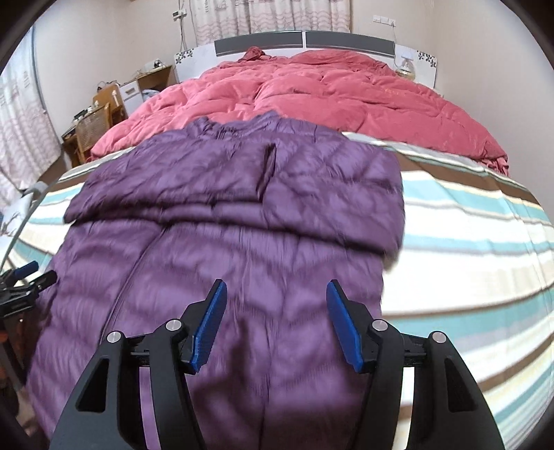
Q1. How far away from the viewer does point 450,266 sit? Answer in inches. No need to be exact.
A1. Maybe 7 inches.

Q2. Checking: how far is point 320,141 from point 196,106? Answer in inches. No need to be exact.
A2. Roughly 21 inches.

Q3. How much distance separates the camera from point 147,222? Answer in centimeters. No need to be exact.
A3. Around 21 centimeters.

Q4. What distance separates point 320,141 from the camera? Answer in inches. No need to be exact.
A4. Point 320,141 sits about 11 inches away.

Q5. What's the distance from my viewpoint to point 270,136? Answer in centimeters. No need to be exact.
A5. Looks like 31 centimeters.

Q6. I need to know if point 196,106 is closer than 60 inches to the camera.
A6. Yep

